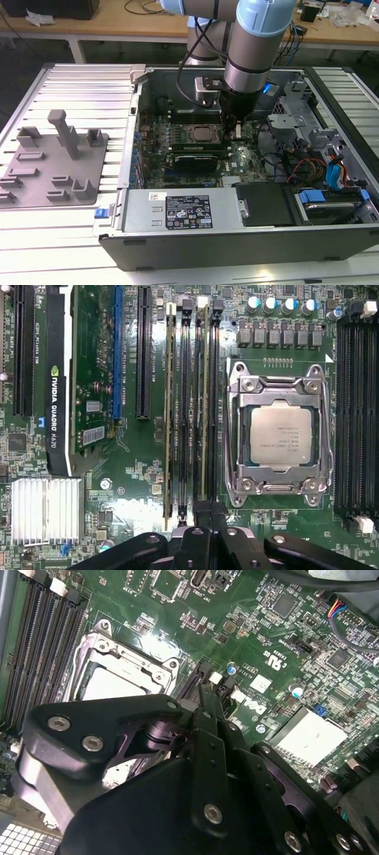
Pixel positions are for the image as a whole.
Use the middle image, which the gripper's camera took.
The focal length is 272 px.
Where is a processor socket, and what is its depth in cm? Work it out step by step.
Pixel: (280, 436)
Edge pixels: (281, 400), (281, 470)
Size in the image = 470 − 400 = 70 px
Actual size ≈ 4.8 cm
Distance from the camera = focal length × actual size / size in the image = 272 × 4.8 / 70 = 18.7 cm
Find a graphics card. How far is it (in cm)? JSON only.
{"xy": [59, 378], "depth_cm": 12.0}
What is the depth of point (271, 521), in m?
0.195
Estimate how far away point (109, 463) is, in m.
0.189
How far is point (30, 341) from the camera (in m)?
0.184
